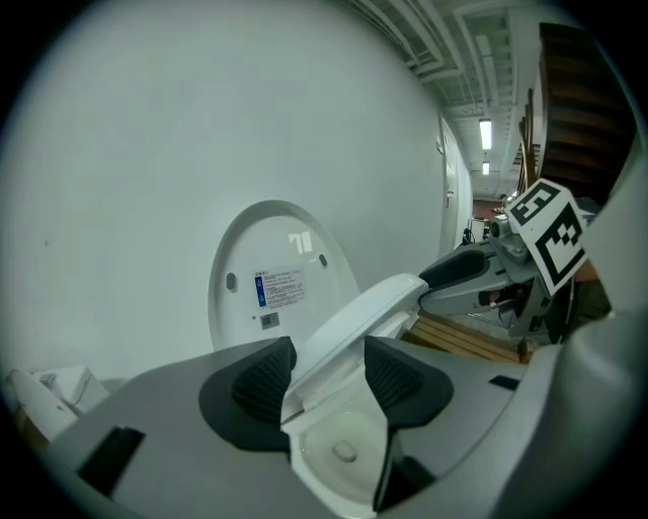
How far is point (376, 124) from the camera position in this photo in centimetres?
63.4

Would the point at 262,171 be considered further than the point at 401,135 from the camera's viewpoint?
No

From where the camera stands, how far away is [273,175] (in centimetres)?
42.2

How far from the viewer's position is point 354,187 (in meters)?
0.628

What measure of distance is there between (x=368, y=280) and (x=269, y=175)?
68.0 centimetres

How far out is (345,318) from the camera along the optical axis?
0.323 ft

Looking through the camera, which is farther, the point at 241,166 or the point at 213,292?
the point at 241,166

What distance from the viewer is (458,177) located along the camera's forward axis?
1.962 meters

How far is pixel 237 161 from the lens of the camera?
0.352 m

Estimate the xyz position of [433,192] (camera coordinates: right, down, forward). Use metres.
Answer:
(1.080, -0.697, 1.272)

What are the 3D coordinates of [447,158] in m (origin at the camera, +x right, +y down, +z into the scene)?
(1.576, -1.343, 1.458)

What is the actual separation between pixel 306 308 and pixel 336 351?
0.387 metres

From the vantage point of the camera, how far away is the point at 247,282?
1.192ft

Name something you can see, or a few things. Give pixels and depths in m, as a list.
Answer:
- seat (349, 319): 0.098 m

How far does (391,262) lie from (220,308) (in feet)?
3.037

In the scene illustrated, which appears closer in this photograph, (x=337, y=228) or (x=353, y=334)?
(x=353, y=334)

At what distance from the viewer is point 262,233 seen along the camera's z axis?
38.8 cm

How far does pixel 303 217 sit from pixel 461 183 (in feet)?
11.327
